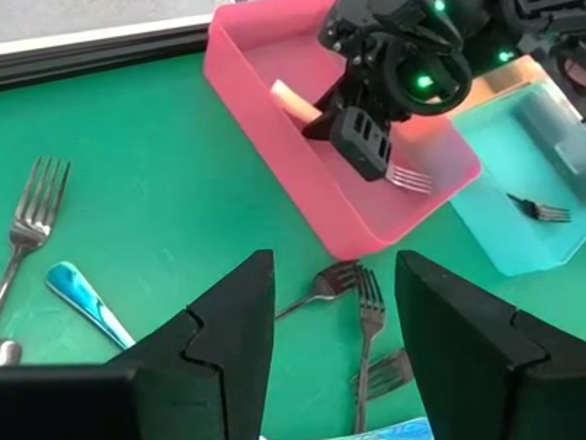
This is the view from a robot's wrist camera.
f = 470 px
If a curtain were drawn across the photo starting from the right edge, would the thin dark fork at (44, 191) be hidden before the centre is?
no

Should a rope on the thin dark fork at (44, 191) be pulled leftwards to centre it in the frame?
no

